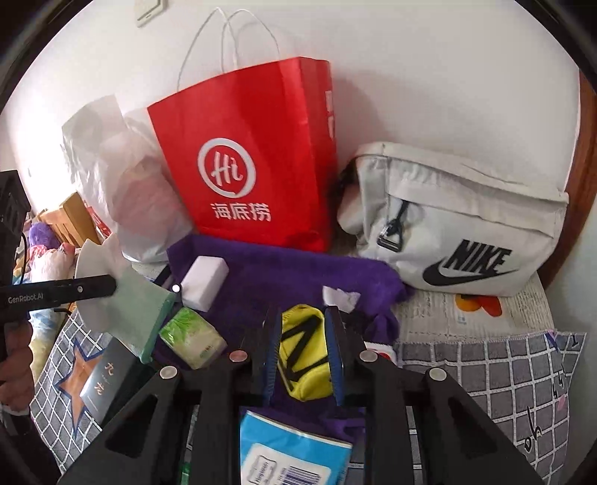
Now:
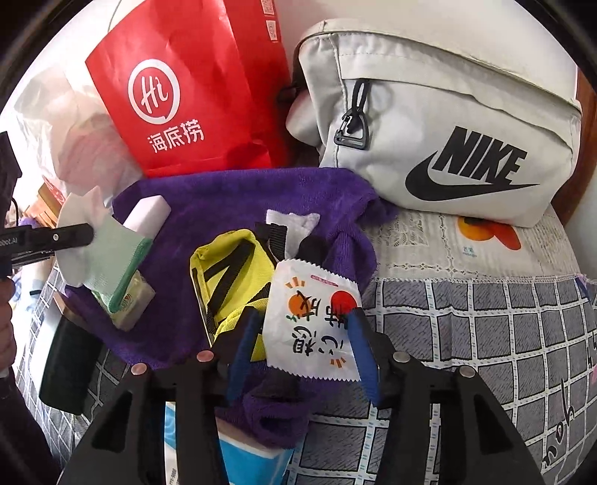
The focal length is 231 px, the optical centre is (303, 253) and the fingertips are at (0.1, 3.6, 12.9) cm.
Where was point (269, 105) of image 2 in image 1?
[324, 199]
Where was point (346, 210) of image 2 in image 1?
[383, 297]
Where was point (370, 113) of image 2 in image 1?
[404, 223]
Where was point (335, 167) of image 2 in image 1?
[374, 259]
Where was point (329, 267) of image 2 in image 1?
[371, 337]
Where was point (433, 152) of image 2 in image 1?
[444, 256]
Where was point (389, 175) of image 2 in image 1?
[411, 268]
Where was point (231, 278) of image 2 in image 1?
[305, 341]
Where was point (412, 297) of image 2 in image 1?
[421, 354]
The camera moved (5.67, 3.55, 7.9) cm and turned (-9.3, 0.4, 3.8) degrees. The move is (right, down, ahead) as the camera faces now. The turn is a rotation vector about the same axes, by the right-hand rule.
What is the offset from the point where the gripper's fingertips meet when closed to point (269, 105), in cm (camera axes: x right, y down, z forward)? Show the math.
Match in image 1: (324, 199)
Lens distortion: too large to triangulate
Depth ≈ 20.1 cm
Right of the camera ≈ -3.5 cm
Down from the camera ≈ -15.4 cm
Offset = (right, down, depth) − fingertips = (-3.5, -15.4, 20.1) − (0.1, 3.6, 12.9) = (-3.6, -19.0, 7.2) cm
Between the fingers? no
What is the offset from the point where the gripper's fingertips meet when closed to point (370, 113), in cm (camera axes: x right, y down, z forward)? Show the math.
Match in image 1: (404, 223)
Lens distortion: too large to triangulate
Depth ≈ 15.8 cm
Right of the camera ≈ 5.5 cm
Down from the camera ≈ -11.5 cm
Offset = (right, down, depth) − fingertips = (5.5, -11.5, 15.8) − (0.1, 3.6, 12.9) = (5.4, -15.1, 2.9) cm
Between the fingers? no
